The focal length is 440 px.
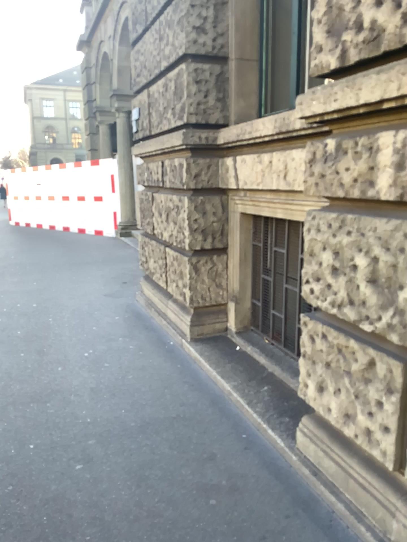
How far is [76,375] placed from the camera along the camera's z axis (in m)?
3.45

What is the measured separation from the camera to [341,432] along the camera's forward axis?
199 centimetres

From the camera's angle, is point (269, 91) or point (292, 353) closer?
point (292, 353)

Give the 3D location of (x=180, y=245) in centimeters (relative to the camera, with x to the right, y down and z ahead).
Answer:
(-20, -17, 391)

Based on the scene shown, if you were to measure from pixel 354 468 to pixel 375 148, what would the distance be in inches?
52.2

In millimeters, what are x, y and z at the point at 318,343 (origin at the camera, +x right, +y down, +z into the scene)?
(542, 367, 2086)

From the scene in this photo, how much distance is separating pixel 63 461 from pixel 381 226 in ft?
6.60

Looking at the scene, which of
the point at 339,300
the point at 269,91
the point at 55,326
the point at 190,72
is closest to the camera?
the point at 339,300

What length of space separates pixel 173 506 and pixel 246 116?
9.35 feet

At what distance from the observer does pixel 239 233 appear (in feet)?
12.0

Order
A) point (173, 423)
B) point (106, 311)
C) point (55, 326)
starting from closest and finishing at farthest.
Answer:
point (173, 423) → point (55, 326) → point (106, 311)

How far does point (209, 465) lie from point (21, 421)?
4.26 feet

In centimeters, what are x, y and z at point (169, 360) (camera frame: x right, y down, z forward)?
(-27, 79, 367)

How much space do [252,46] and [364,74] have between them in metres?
2.20

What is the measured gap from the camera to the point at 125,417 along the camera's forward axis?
282 cm

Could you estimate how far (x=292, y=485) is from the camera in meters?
2.13

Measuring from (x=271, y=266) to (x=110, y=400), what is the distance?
59.9 inches

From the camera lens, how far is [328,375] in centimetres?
204

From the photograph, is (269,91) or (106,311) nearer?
(269,91)

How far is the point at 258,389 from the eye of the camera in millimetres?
2920

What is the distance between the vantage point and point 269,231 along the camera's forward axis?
3.38 meters

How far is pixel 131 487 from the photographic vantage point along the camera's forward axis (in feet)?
7.16

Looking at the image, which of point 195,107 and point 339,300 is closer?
point 339,300
